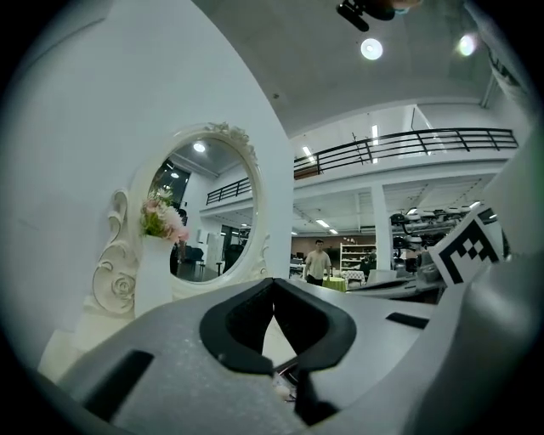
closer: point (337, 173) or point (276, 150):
Point (276, 150)
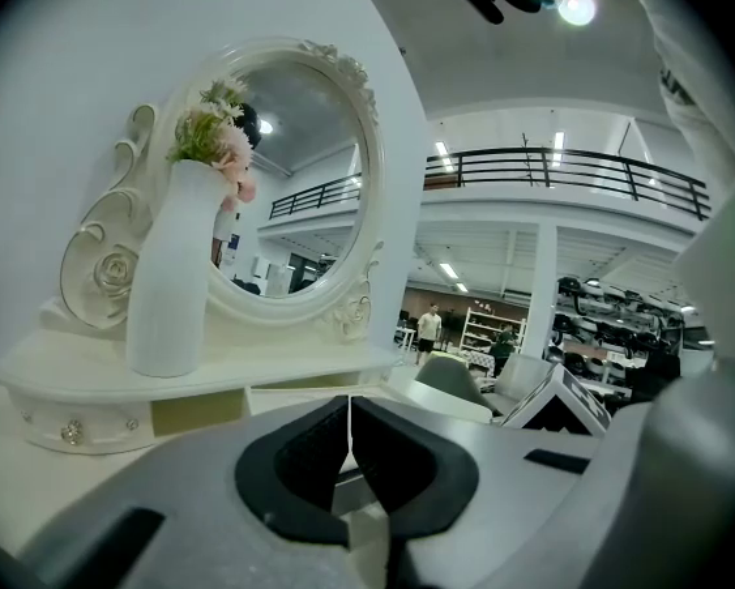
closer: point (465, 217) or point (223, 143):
Point (223, 143)
